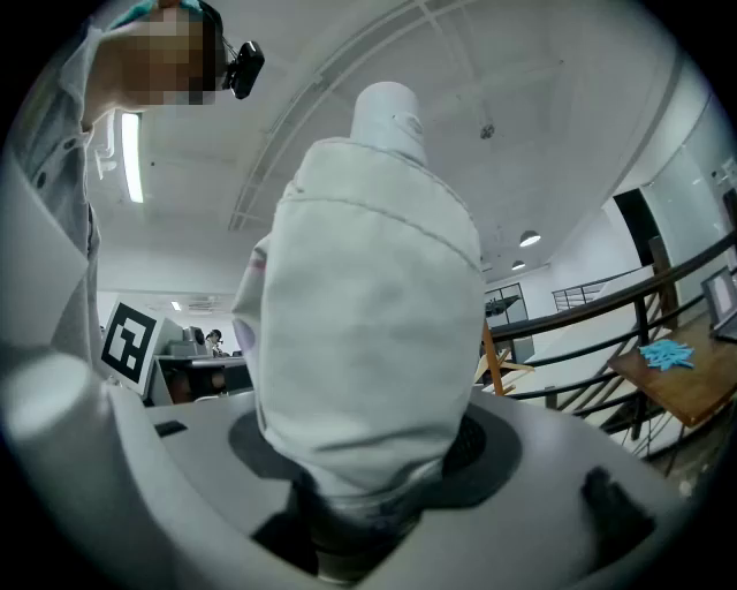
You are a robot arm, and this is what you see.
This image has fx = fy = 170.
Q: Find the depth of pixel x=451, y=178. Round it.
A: Roughly 273 centimeters from the viewpoint.
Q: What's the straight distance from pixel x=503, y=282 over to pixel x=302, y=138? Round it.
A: That's roughly 732 centimeters.
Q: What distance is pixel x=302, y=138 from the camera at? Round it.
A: It's about 168 centimeters away.
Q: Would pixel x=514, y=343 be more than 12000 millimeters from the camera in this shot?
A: No
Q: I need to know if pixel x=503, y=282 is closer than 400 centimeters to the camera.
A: No
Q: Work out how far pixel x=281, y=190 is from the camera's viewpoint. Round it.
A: It's about 240 centimeters away.
